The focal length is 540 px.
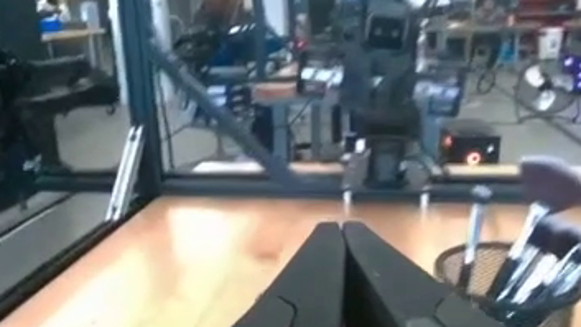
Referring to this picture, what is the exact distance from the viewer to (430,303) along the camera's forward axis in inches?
2.87

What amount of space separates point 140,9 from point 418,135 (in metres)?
0.463

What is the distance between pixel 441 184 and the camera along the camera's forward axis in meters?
0.807

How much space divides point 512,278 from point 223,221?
0.463 meters

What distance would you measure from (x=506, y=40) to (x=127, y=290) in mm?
4573

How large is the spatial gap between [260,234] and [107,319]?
0.242 m

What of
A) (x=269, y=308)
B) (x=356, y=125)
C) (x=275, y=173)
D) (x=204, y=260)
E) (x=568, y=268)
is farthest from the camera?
(x=275, y=173)

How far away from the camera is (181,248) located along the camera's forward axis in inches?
26.40

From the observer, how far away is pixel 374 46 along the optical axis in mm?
606

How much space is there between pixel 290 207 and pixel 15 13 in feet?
9.017

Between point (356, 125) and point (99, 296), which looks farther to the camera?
point (356, 125)

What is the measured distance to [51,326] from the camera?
1.670 ft

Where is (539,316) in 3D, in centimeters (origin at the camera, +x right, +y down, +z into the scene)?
(14.7, 9.0, 31.3)

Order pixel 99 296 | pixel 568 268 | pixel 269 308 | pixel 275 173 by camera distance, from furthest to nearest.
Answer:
pixel 275 173 → pixel 99 296 → pixel 568 268 → pixel 269 308

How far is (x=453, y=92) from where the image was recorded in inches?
23.72

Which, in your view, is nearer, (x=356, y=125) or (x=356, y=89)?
(x=356, y=89)

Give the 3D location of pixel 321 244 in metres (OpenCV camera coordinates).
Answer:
(0.006, 0.015, 0.096)

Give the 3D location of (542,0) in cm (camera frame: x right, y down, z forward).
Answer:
(209.4, -135.5, 443.3)

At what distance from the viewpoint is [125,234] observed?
731 mm

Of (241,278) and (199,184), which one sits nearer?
(241,278)

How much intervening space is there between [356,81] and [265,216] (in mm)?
260

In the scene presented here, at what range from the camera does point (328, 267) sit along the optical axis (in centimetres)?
8.5

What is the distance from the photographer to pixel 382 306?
7.2 cm
